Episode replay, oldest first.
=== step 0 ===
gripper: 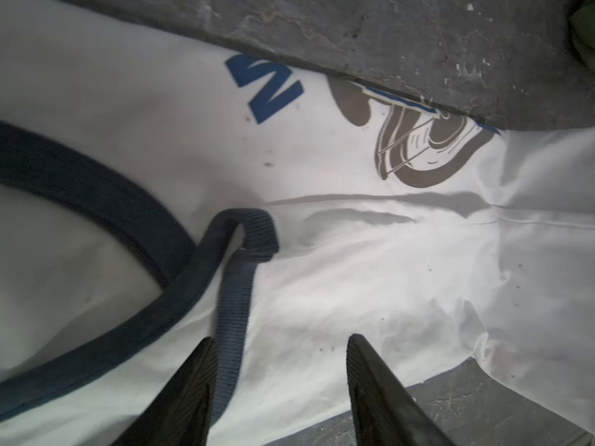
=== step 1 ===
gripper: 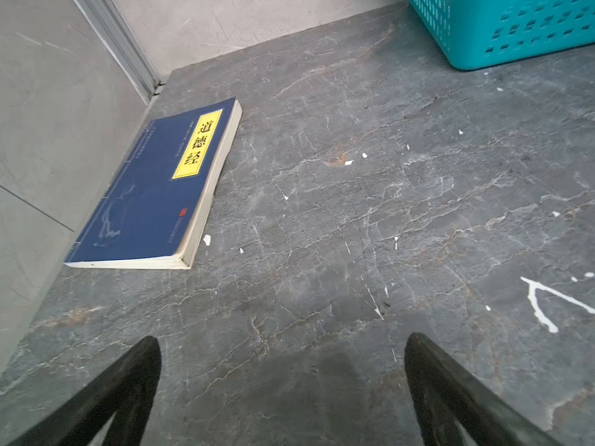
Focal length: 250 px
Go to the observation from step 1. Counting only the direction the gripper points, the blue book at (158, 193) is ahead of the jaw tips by 0.160 m.
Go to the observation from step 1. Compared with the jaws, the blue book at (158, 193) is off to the left.
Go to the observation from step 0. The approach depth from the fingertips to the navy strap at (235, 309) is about 0.027 m.
